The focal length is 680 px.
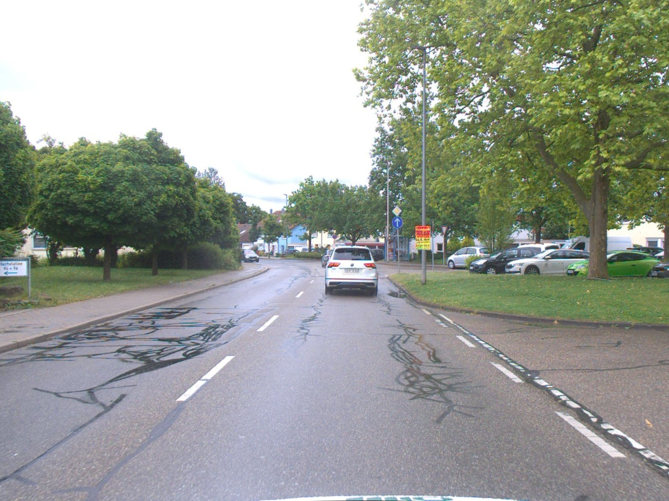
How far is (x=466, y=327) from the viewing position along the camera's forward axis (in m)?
13.9

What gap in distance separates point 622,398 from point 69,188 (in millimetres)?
21971

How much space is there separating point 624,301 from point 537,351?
245 inches

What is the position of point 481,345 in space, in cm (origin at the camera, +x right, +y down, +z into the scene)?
(247, 152, 1125)

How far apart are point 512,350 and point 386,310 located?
23.2 ft

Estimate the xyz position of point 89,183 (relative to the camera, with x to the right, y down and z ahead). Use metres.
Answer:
(-8.83, -2.31, 24.77)

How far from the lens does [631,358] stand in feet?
33.5

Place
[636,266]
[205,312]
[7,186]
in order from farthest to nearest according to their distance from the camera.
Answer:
[636,266]
[7,186]
[205,312]

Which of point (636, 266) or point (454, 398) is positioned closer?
point (454, 398)

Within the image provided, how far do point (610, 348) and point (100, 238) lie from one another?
21.6 metres

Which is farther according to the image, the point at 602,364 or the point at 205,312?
the point at 205,312

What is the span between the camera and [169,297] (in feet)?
72.3

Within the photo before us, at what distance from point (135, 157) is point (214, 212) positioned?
14.2 m

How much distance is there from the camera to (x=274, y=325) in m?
13.9

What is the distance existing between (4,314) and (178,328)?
5.27 meters

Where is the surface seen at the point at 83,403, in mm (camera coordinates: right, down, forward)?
(-2639, 1535, 7255)

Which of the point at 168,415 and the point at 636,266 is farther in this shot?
the point at 636,266

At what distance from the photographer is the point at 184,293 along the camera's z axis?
23706 mm

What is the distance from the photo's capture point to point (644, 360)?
968 cm

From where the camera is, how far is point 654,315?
1447 centimetres

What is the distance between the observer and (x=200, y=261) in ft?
143

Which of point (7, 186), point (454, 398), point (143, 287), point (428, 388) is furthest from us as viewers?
point (143, 287)

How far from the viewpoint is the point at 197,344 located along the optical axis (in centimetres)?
1145
